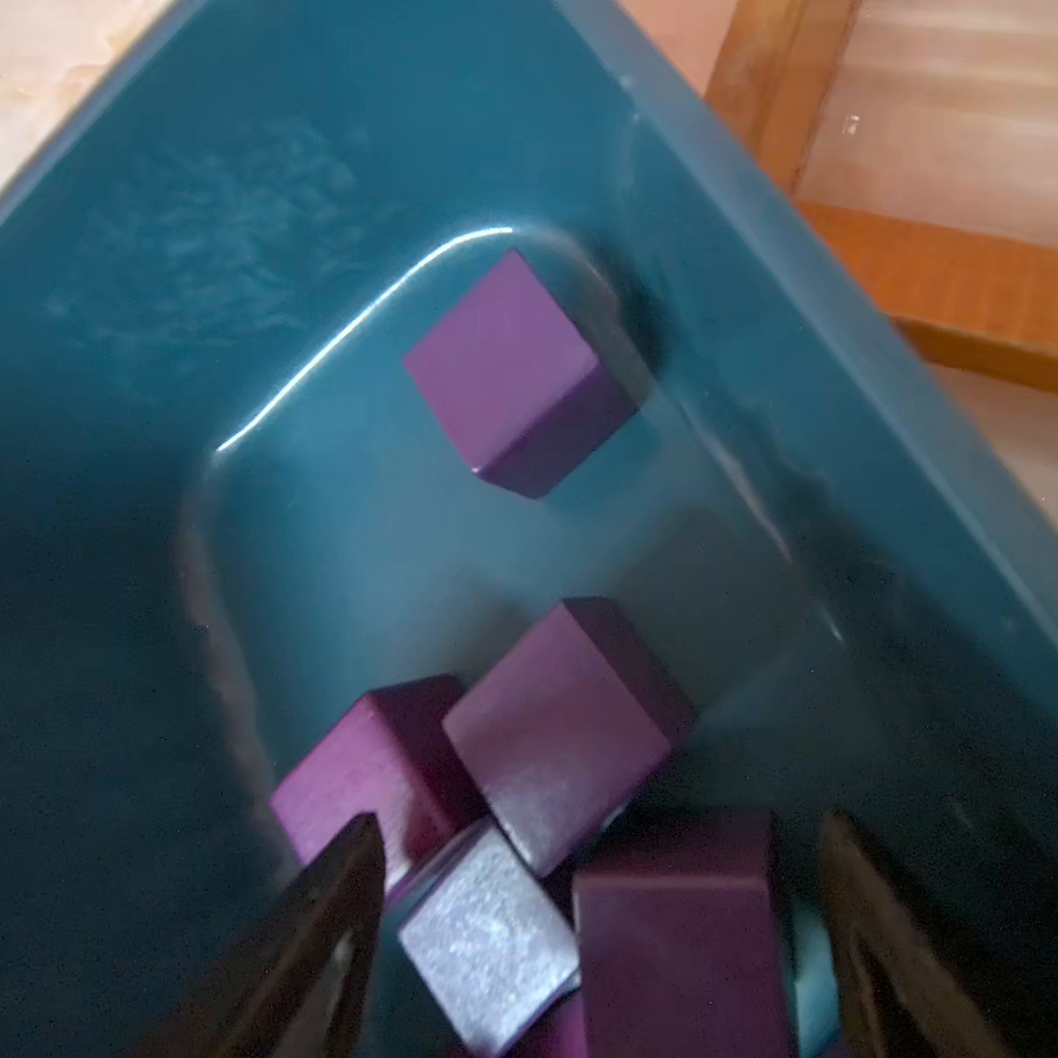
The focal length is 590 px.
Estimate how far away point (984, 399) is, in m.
0.112
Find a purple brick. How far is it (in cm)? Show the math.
Position in the image: (680, 944)
Opposite edges: (579, 952), (784, 931)
Apparent size = sqrt((784 - 579)**2 + (952 - 931)**2) = 206 px
Real size ~ 3.0 cm
Depth = focal length * real size / apparent size = 590 * 3.0 / 206 = 8.6 cm
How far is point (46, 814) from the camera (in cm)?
11.1
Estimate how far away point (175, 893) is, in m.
0.122
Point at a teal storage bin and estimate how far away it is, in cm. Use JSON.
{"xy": [18, 549], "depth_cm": 13.0}
